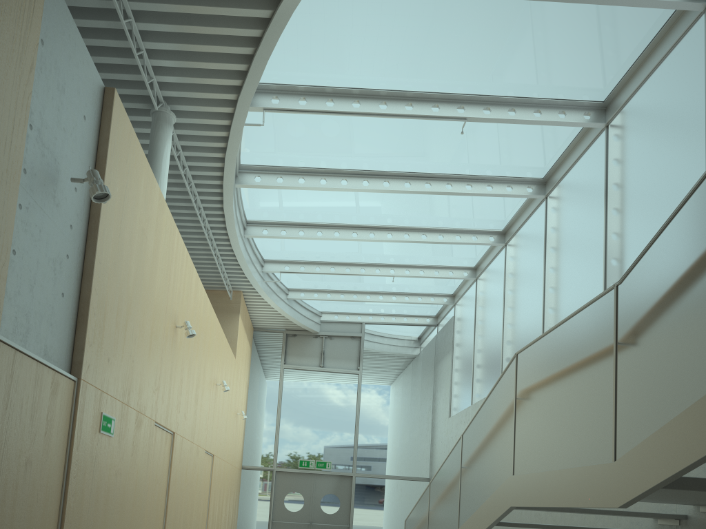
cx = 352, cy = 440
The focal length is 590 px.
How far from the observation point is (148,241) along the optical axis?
16.8 ft

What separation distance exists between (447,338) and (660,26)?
28.0 ft

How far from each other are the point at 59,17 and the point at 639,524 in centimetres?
587

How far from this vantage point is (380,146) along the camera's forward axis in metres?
7.61

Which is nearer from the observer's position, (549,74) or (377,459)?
(549,74)

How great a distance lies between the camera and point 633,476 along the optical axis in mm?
2945

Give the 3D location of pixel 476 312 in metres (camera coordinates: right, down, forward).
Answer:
(2.48, -2.55, 11.74)

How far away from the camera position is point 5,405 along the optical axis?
9.67ft

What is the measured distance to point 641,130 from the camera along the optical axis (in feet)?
20.0

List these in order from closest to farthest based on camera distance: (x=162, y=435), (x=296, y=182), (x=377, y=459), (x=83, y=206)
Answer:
1. (x=83, y=206)
2. (x=162, y=435)
3. (x=296, y=182)
4. (x=377, y=459)

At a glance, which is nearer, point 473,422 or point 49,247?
point 49,247

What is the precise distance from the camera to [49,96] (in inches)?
129

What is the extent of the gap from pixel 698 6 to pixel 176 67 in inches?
187

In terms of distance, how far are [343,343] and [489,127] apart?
819 cm

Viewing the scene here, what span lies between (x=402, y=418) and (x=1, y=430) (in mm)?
12406

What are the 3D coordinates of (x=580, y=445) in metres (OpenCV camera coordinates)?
(1.39, 0.04, 3.56)

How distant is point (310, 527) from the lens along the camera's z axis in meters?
14.5

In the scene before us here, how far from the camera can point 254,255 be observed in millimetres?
10850

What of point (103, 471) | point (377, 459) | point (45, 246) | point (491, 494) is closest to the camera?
point (45, 246)

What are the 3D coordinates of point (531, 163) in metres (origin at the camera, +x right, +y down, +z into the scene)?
(2.45, -3.80, 8.05)

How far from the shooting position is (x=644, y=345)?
2.96m

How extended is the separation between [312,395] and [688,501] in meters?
11.3

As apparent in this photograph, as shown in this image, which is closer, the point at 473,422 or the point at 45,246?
the point at 45,246
